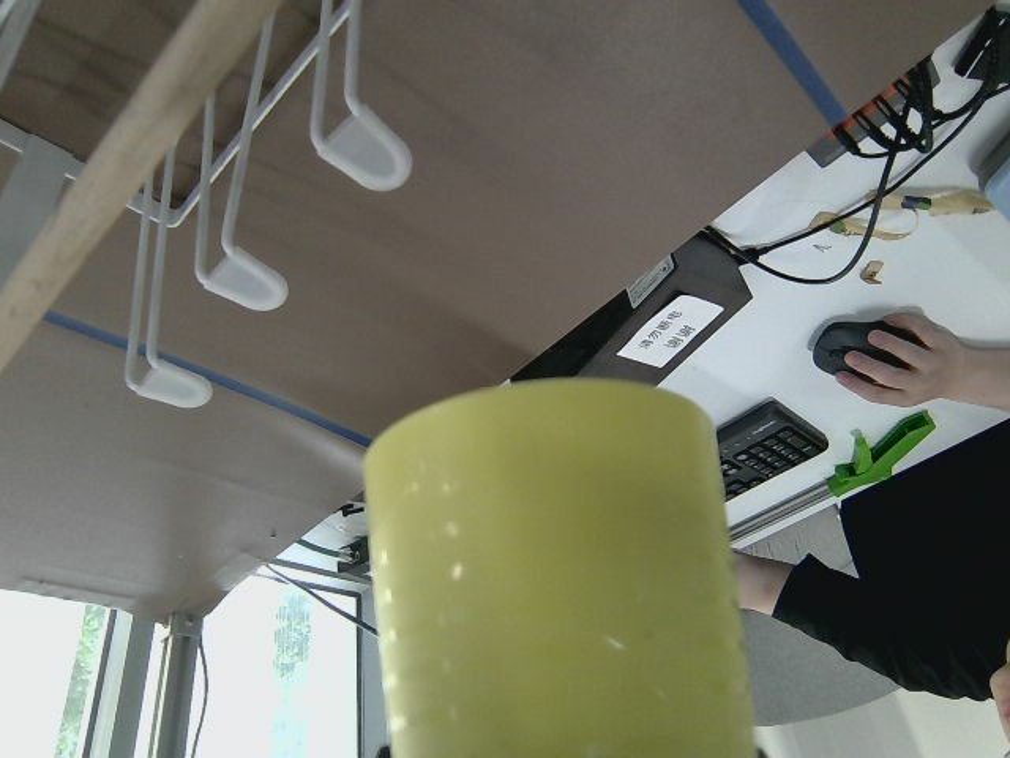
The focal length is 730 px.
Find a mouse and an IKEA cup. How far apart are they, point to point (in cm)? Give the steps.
Mouse: at (884, 349), depth ≈ 70.8 cm
IKEA cup: at (553, 586), depth ≈ 9.9 cm
Difference in the image plane ≈ 36.4 cm
Depth difference = 70.8 − 9.9 = 60.9 cm
Straight-line distance = √(difference in the image plane² + depth difference²) = √(36.4² + 60.9²) = 70.9 cm
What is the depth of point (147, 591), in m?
0.740
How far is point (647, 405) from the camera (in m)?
0.112
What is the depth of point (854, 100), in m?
0.403
